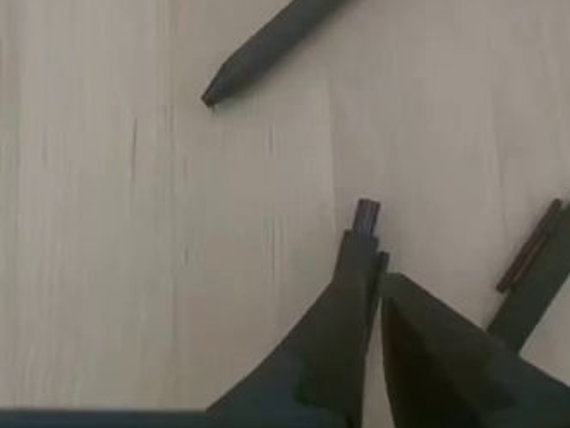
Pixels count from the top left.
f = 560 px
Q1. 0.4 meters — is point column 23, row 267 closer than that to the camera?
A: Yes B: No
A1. A

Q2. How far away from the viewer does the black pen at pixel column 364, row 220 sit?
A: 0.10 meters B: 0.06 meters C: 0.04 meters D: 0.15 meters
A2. D

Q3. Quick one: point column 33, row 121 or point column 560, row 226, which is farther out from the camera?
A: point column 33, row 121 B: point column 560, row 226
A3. A

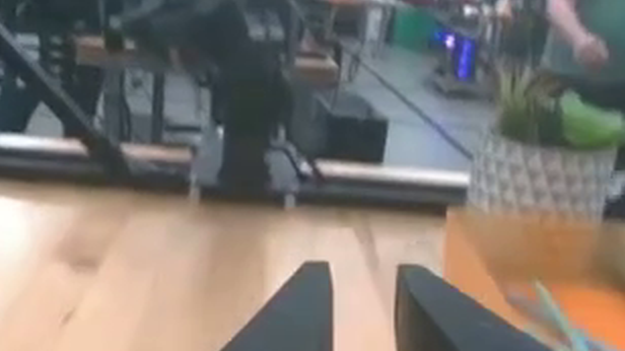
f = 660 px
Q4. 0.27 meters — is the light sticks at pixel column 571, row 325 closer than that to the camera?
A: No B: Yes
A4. A

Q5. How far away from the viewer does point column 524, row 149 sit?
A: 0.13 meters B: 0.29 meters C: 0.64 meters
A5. C

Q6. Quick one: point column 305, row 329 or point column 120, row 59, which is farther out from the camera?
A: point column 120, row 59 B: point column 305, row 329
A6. A

